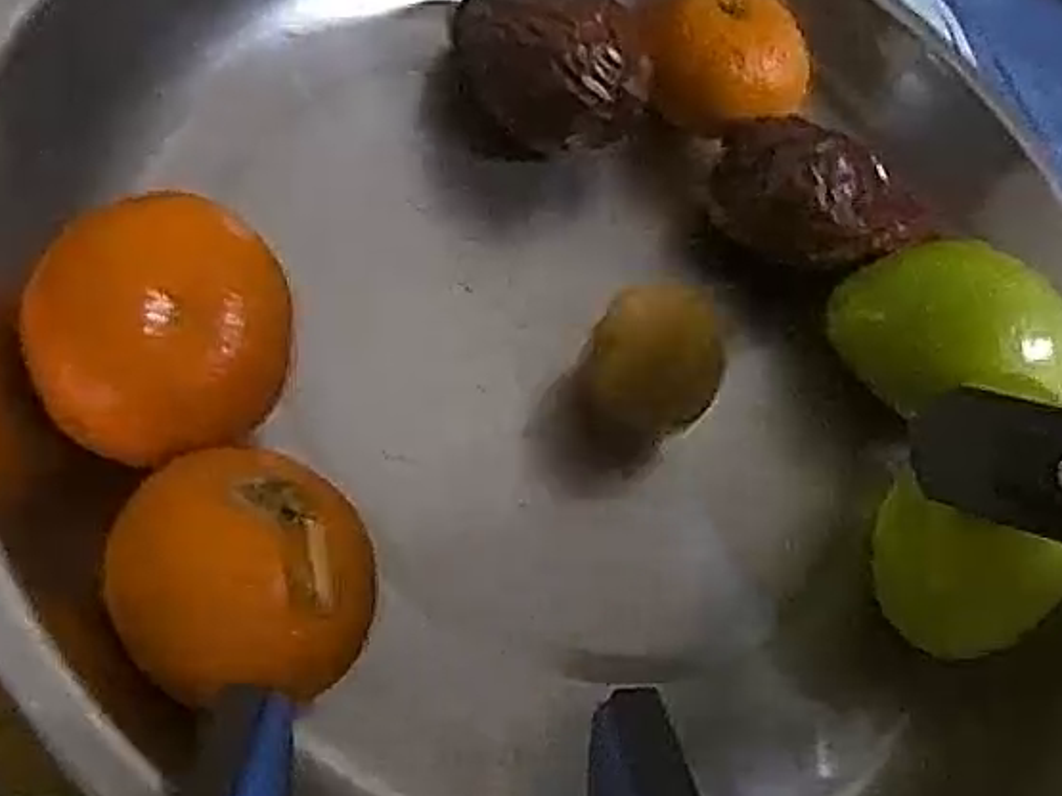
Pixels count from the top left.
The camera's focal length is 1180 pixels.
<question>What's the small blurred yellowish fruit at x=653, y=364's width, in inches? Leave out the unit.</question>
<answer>1.0</answer>
